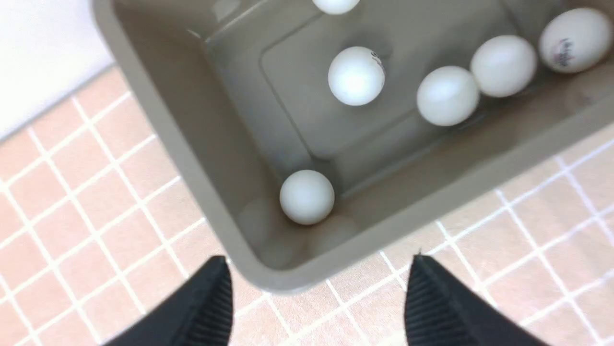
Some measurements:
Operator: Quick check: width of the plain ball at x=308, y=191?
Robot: 3.9 centimeters
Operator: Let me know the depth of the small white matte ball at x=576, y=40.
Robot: 27.4 centimeters
